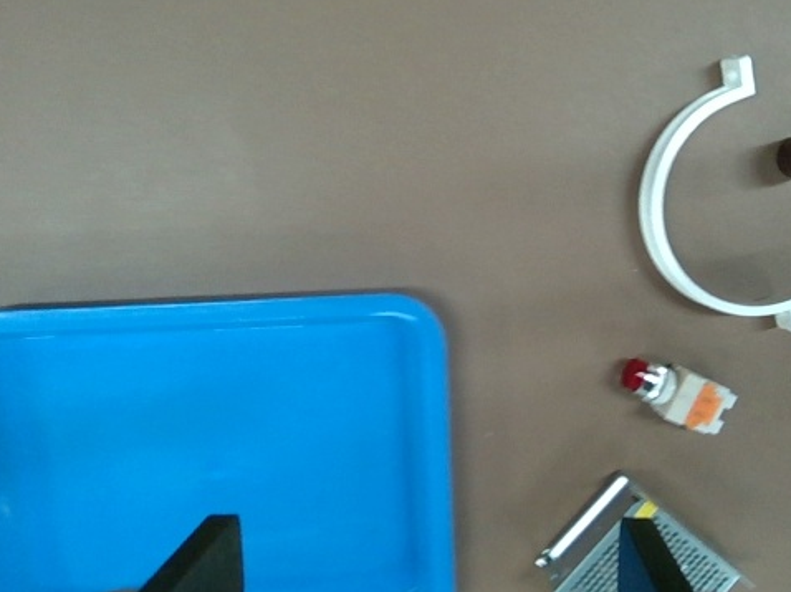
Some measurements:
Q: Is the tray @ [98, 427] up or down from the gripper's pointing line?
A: down
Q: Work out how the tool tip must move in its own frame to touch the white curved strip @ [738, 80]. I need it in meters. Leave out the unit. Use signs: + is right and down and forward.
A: (0.188, -0.191, 0.278)
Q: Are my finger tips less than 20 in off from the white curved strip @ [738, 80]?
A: yes
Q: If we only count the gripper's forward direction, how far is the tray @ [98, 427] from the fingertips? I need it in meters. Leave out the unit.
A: 0.278
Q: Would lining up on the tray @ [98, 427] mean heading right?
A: no
